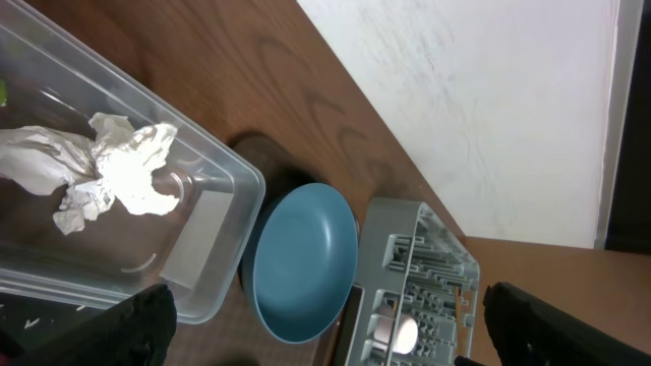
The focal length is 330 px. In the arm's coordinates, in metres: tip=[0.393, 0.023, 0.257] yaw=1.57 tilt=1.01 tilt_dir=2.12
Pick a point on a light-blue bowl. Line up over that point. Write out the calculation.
Light-blue bowl: at (299, 262)
Going straight down, the gripper lands at: (51, 225)
Gap right in the image ≈ 0.281 m
Gap up in the image ≈ -0.078 m
Image right, in the arm's axes = (cos(yaw), sin(yaw)) = (cos(1.57), sin(1.57)) = (0.001, 1.000)
Image up, in the arm's axes = (-sin(yaw), cos(yaw)) = (-1.000, 0.001)
Move = gap right × image right + gap up × image up = 0.281 × (0.001, 1.000) + (-0.078) × (-1.000, 0.001) = (0.078, 0.281) m
Target = tip + move = (0.393, 0.023) + (0.078, 0.281) = (0.471, 0.304) m
Distance to move = √(0.078² + 0.281²) = 0.292 m
Lined up already (within 0.02 m)? 0.292 ≥ 0.02, so no
